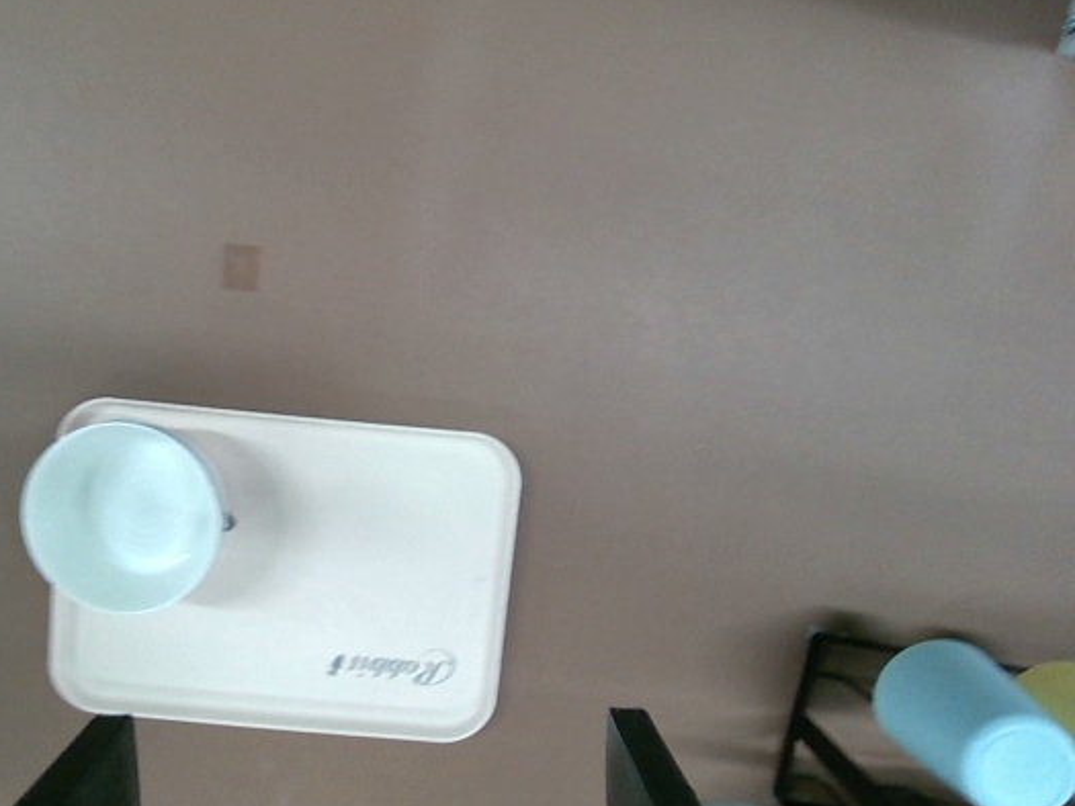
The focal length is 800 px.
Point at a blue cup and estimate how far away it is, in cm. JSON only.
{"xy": [973, 729], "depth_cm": 40.5}
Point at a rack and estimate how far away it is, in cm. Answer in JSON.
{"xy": [820, 733], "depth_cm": 52.5}
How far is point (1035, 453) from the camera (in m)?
0.541
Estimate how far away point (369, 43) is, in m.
0.498
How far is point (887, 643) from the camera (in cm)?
55.7
